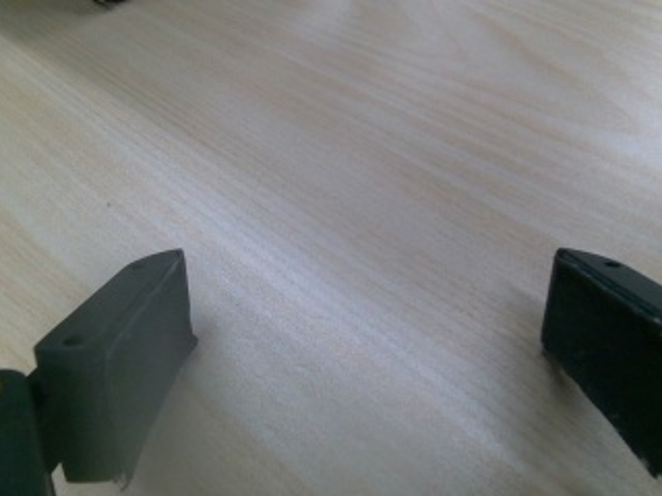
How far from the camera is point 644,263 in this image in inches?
5.30

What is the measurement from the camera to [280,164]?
0.16 m

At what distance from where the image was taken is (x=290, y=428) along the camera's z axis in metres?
0.12

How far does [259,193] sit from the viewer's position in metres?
0.15

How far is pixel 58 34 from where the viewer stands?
19.6cm

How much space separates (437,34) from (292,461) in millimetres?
169

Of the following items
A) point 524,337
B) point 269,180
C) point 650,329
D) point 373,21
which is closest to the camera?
point 650,329

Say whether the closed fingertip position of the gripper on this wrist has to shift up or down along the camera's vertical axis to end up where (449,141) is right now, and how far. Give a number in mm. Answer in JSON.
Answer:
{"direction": "up", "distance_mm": 44}

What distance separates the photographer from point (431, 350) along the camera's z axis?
0.12 meters

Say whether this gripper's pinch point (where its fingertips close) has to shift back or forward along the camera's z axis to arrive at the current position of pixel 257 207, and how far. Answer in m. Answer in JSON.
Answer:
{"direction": "forward", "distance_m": 0.036}

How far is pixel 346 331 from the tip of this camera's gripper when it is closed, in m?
0.02

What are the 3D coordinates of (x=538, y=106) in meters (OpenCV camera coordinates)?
(0.076, -0.052, 0.165)

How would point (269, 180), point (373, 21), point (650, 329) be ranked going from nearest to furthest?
1. point (650, 329)
2. point (269, 180)
3. point (373, 21)

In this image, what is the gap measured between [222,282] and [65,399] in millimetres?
76

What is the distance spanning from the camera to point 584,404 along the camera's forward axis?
0.381 ft

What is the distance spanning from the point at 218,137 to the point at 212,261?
0.05 meters

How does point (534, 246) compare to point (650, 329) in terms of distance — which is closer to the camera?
point (650, 329)

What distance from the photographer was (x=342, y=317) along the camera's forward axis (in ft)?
0.43

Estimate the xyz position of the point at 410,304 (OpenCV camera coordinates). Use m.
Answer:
(0.023, 0.017, 0.131)

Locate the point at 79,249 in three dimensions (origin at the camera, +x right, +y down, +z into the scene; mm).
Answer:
(-81, 0, 144)

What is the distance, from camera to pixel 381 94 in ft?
0.56

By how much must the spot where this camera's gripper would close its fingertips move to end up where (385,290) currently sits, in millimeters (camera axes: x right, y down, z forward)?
(9, 6, 21)

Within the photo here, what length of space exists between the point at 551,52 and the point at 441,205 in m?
0.09

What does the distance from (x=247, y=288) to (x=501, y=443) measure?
0.265ft

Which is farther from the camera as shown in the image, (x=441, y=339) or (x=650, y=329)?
(x=441, y=339)
